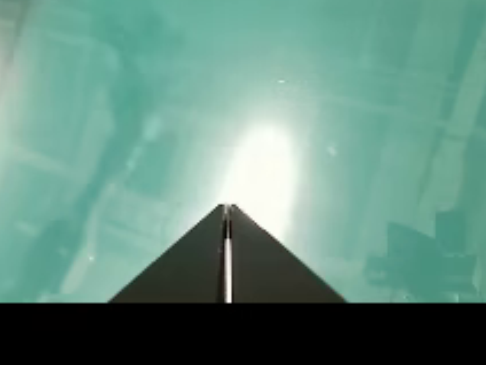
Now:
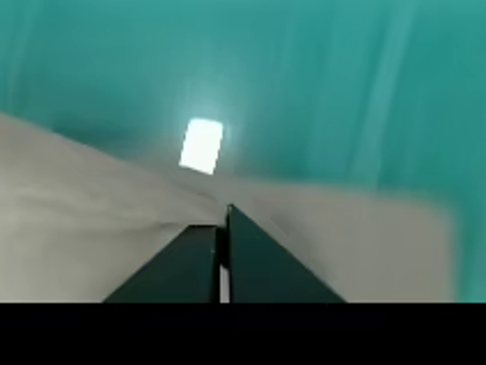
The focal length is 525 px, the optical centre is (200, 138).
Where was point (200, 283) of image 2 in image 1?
on the gripper
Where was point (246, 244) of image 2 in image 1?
on the gripper
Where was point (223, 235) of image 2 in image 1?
on the gripper
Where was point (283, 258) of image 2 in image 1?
on the gripper
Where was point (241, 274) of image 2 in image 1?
on the gripper
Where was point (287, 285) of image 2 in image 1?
on the gripper
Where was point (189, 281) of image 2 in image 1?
on the gripper
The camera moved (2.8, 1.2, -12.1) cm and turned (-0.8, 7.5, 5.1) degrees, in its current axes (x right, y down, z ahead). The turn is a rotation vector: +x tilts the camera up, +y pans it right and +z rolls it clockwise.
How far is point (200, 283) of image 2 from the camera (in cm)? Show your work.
Same point in image 1: it moves with the camera, so can't triangulate
Estimated depth ≈ 11.4 cm
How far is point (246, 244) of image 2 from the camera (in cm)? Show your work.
Same point in image 1: it moves with the camera, so can't triangulate
Estimated depth ≈ 13.4 cm
